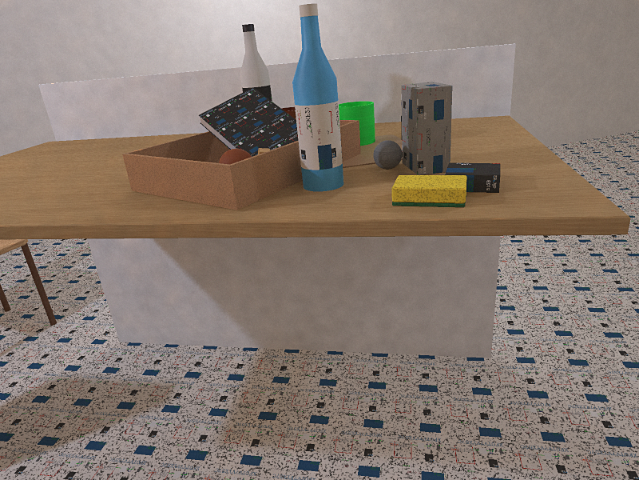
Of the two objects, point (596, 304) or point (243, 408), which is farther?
point (596, 304)

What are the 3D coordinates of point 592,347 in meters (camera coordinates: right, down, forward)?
(1.042, 0.410, 1.741)

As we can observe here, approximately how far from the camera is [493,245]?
1.553 metres

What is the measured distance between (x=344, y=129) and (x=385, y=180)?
0.192m

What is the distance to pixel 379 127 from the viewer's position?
4.385 feet

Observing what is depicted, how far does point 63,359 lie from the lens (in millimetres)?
1965

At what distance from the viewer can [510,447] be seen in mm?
1363

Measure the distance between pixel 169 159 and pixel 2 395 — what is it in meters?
1.566

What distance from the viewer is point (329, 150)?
791mm

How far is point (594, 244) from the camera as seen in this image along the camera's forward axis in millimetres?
2523

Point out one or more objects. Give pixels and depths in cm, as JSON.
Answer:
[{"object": "box", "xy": [478, 176], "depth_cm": 72.9}, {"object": "ball", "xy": [387, 154], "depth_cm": 87.7}, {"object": "sponge", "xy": [430, 190], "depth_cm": 68.7}, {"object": "book", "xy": [250, 123], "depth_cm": 95.9}]

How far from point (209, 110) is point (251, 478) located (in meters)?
1.044

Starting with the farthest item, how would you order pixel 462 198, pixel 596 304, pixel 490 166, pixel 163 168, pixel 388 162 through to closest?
1. pixel 596 304
2. pixel 388 162
3. pixel 163 168
4. pixel 490 166
5. pixel 462 198

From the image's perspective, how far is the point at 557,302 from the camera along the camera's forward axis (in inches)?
80.38

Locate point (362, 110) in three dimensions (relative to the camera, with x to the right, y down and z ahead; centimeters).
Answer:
(10.2, -30.8, 108.9)

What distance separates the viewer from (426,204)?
69.8 centimetres

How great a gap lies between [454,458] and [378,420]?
264 mm

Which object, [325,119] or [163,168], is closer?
[325,119]
